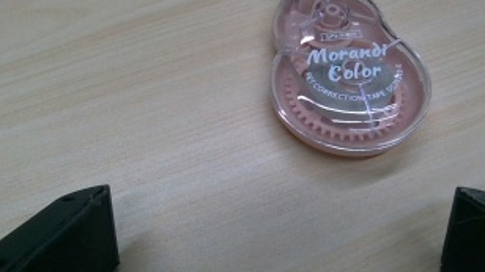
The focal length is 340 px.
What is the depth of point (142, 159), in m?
0.111
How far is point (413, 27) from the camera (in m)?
0.138
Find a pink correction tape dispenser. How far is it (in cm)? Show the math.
Location: (351, 85)
Opposite edges: (273, 74), (427, 74)
Apparent span = 427 - 273 = 154 px
Actual span ≈ 5.1 cm
Depth = focal length × actual span / apparent span = 340 × 5.1 / 154 = 11.3 cm
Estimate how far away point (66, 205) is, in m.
0.073
